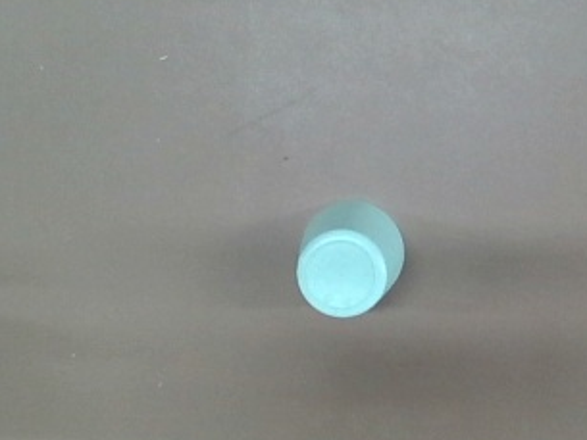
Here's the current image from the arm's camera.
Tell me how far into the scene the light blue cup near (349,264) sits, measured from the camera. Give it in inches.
18.0 in
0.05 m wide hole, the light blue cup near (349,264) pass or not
no
